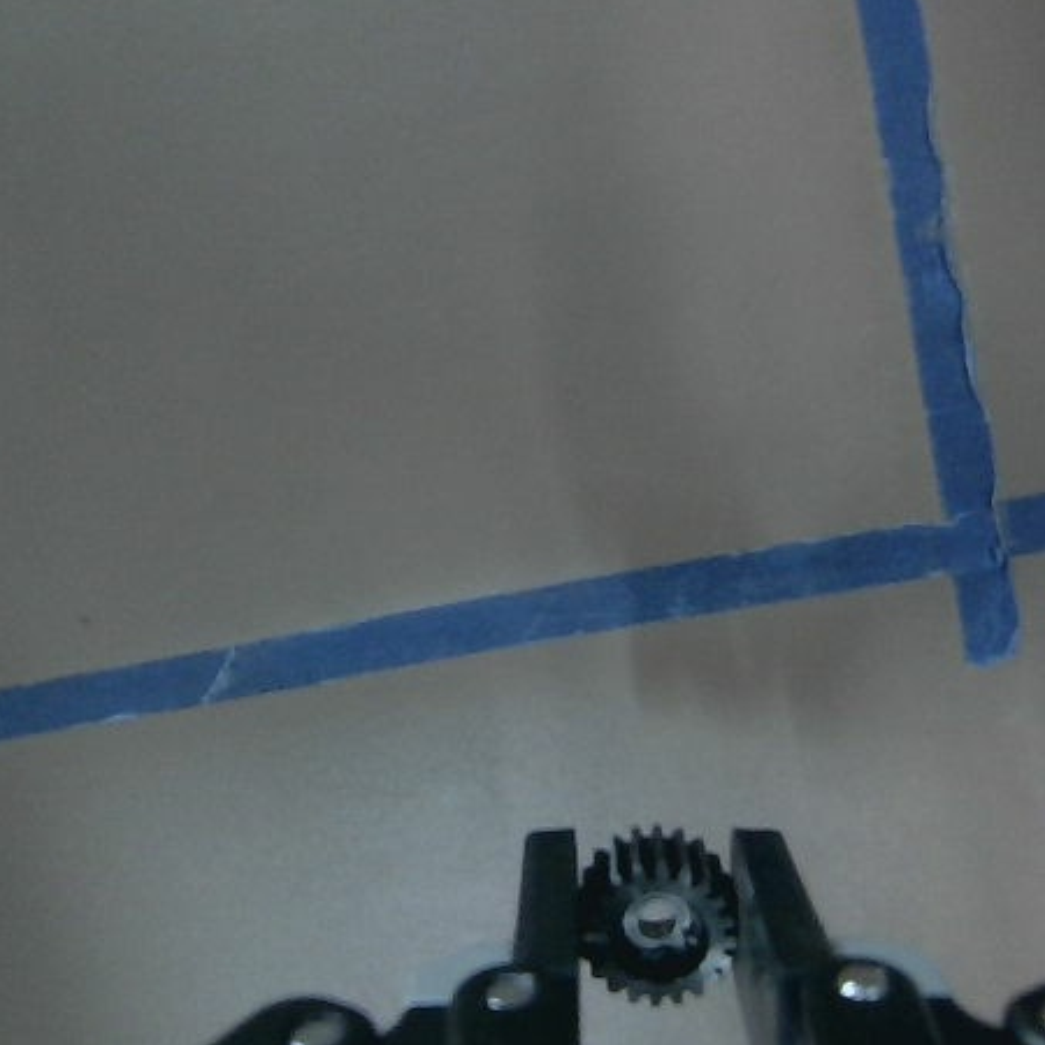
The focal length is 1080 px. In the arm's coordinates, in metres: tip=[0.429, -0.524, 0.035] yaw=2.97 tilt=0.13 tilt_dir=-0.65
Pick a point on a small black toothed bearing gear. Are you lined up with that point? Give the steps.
Small black toothed bearing gear: at (656, 932)
Spot straight below the gripper: (653, 899)
Offset right in the picture: about 0.002 m
Offset up in the picture: about 0.004 m
Picture right, in the arm's axes = (cos(yaw), sin(yaw)) = (cos(2.97), sin(2.97)) = (-0.985, 0.171)
Picture up, in the arm's axes = (-sin(yaw), cos(yaw)) = (-0.171, -0.985)
Move = offset right * picture right + offset up * picture up = 0.002 * (-0.985, 0.171) + 0.004 * (-0.171, -0.985) = (-0.003, -0.004) m
Target = tip + move = (0.429, -0.524) + (-0.003, -0.004) = (0.426, -0.528) m
Length of the move = sqrt((-0.003)^2 + (-0.004)^2) = 0.005 m
Lined up (within 0.02 m)? 0.005 < 0.02, so yes
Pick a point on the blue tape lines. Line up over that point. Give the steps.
Blue tape lines: at (974, 563)
Spot straight below the gripper: (653, 899)
Offset right in the picture: about 0.055 m
Offset up in the picture: about 0.046 m
Picture right, in the arm's axes = (cos(yaw), sin(yaw)) = (cos(2.97), sin(2.97)) = (-0.985, 0.171)
Picture up, in the arm's axes = (-sin(yaw), cos(yaw)) = (-0.171, -0.985)
Move = offset right * picture right + offset up * picture up = 0.055 * (-0.985, 0.171) + 0.046 * (-0.171, -0.985) = (-0.062, -0.036) m
Target = tip + move = (0.429, -0.524) + (-0.062, -0.036) = (0.367, -0.560) m
Length of the move = sqrt((-0.062)^2 + (-0.036)^2) = 0.072 m
Lined up to begin with (within 0.02 m)? 0.072 >= 0.02, so no
